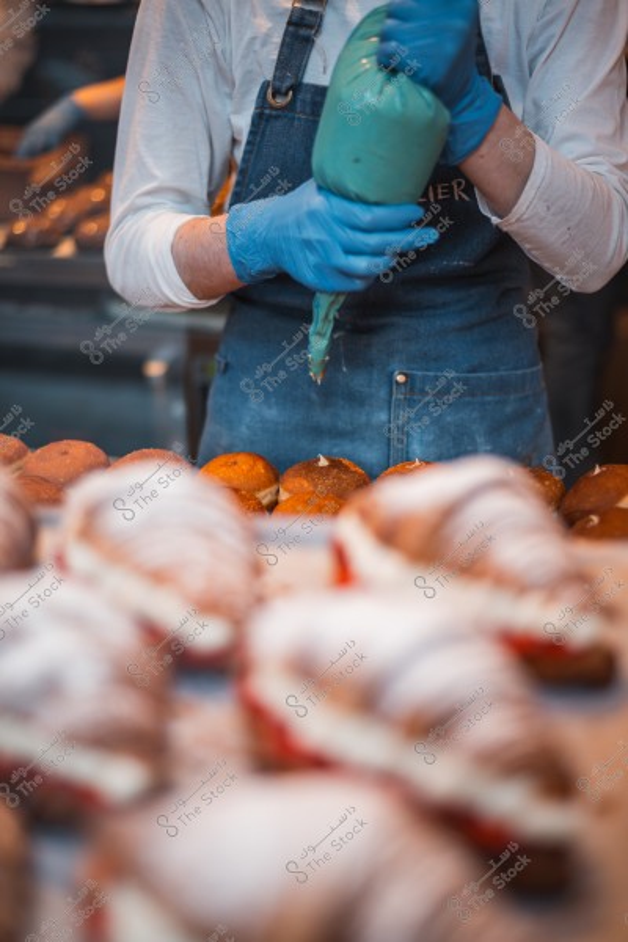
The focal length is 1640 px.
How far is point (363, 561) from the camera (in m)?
0.853
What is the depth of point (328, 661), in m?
0.756
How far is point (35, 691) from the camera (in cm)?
74.2
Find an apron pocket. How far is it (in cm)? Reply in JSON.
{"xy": [468, 415], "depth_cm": 140.7}
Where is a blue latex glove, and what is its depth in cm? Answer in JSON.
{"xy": [321, 239], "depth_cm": 122.9}
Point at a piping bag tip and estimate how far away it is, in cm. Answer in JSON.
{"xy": [322, 333], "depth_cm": 125.1}
